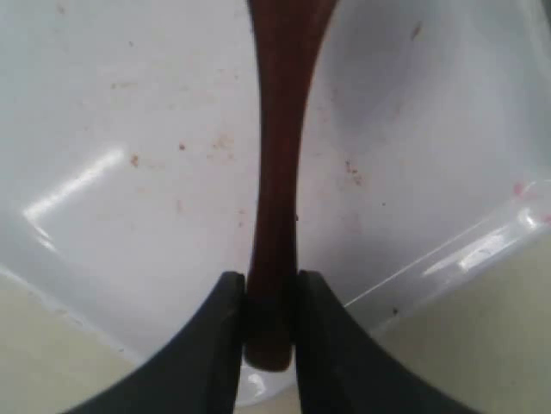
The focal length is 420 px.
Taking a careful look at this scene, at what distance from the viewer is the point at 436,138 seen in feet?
0.52

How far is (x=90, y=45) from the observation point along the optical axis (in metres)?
0.12

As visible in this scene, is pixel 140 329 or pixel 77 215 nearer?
pixel 77 215

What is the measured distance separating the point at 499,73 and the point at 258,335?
0.395ft

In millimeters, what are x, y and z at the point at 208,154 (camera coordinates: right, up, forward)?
(-23, 11, 145)

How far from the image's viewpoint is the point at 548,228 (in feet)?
0.61

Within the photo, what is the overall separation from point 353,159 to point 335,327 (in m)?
0.08

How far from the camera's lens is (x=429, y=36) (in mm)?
139

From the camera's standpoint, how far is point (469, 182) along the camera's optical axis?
0.560ft

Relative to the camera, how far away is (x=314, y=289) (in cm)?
10.3

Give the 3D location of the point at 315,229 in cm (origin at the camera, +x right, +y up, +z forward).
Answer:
(1.6, -1.7, 16.8)

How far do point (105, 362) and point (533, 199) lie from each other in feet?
0.64

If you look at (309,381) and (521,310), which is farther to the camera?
(521,310)

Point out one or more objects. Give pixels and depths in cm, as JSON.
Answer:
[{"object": "tray", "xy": [130, 172], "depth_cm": 14.3}, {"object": "spoon", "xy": [280, 172], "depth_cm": 9.2}]

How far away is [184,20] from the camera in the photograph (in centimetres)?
12.3

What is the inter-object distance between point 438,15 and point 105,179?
0.396 ft

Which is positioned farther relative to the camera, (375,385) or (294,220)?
(294,220)

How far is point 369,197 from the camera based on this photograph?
166 millimetres
